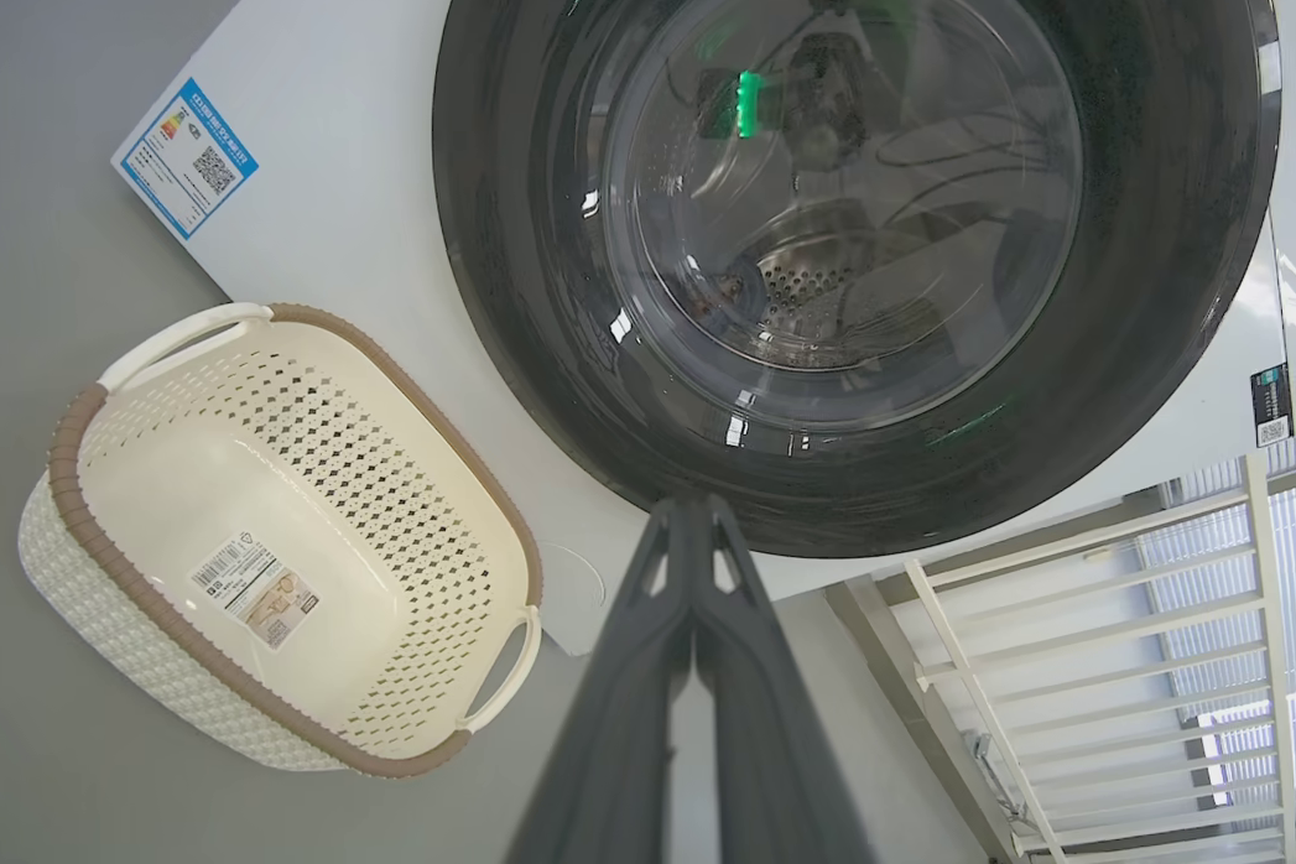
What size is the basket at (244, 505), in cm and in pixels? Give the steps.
True size: about 28.7 cm
Opposite edges: (109, 370), (472, 733)
Apparent size = sqrt((472 - 109)^2 + (733 - 370)^2) = 513 px
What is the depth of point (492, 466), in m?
0.518
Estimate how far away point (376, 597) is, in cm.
50.3
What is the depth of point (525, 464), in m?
0.514
